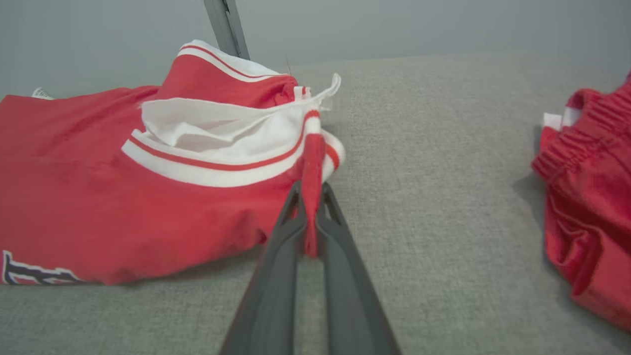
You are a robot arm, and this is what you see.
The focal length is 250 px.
Say how far the point at x=106, y=64 is from the point at x=53, y=151.
Options: 3983 mm | 1079 mm | 2073 mm | 562 mm
Answer:
562 mm
What's nearer the camera in this picture, the point at x=140, y=77 or the point at x=536, y=229?
Options: the point at x=140, y=77 | the point at x=536, y=229
Answer:
the point at x=536, y=229
What is the distance between the camera and the point at x=119, y=336?
Options: 108 mm | 200 mm
Answer:
108 mm
